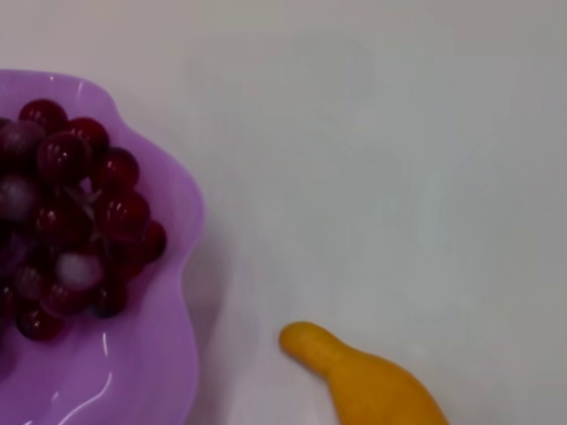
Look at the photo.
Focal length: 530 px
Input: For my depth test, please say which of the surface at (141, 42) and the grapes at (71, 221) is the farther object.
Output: The surface at (141, 42)
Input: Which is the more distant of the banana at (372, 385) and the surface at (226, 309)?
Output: The surface at (226, 309)
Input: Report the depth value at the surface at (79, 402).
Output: Approximately 8.9 in
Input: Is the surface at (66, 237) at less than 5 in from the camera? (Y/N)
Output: N
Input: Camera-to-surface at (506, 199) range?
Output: Approximately 10.0 in
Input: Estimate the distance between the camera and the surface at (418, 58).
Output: Approximately 11.8 in
